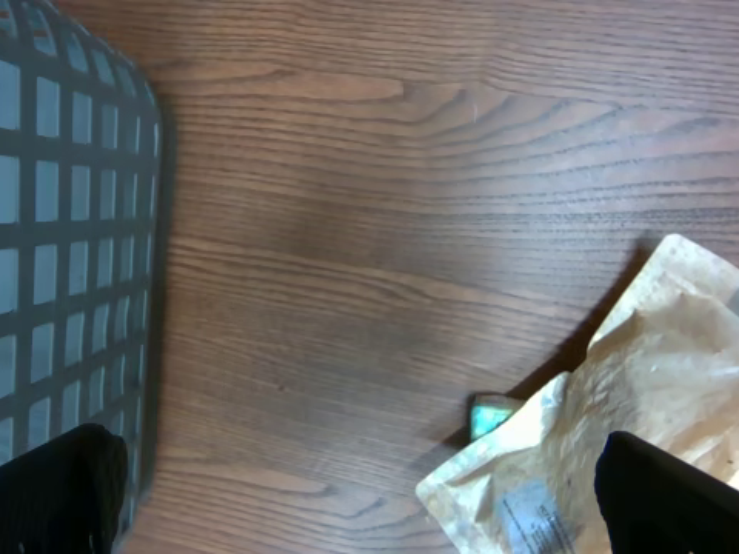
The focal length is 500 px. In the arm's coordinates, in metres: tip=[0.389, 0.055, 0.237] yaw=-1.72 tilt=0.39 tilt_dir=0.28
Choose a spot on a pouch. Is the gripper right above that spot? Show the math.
Pouch: at (695, 408)
Spot straight below the gripper: (415, 294)
Gap right in the image ≈ 0.131 m
Gap up in the image ≈ -0.034 m
Image right, in the arm's axes = (cos(yaw), sin(yaw)) = (cos(-1.72), sin(-1.72)) = (-0.149, -0.989)
Image up, in the arm's axes = (-sin(yaw), cos(yaw)) = (0.989, -0.149)
Move = gap right * image right + gap up * image up = 0.131 * (-0.149, -0.989) + (-0.034) * (0.989, -0.149) = (-0.053, -0.124) m
Target = tip + move = (0.389, 0.055) + (-0.053, -0.124) = (0.336, -0.069) m
Length of the move = sqrt((-0.053)^2 + (-0.124)^2) = 0.135 m
Lined up (within 0.02 m)? 0.135 >= 0.02, so no
